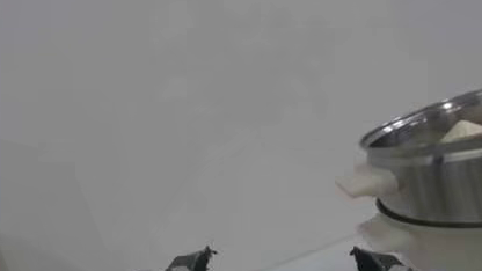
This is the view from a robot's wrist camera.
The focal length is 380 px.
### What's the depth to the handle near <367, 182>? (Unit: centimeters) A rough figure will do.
The depth is 33 centimeters.

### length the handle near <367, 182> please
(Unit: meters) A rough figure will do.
I'd put the handle near <367, 182> at 0.05 meters.

